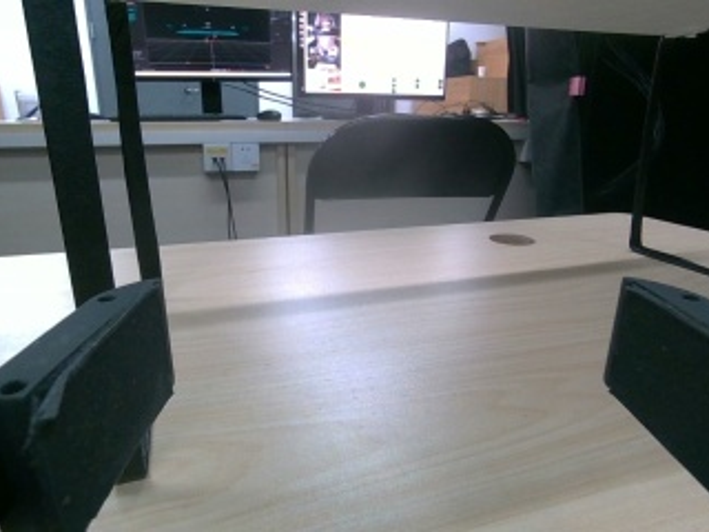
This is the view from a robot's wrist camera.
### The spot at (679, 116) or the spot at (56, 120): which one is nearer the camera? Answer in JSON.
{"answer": "spot at (56, 120)"}

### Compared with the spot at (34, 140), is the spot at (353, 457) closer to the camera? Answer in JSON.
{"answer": true}

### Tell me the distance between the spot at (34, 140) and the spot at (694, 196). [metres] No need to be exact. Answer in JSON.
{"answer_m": 1.8}

